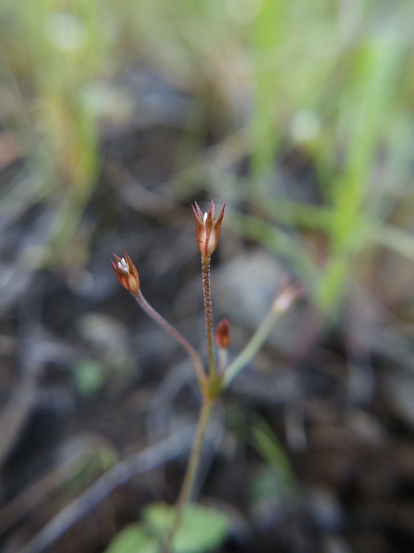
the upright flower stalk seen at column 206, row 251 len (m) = 0.012
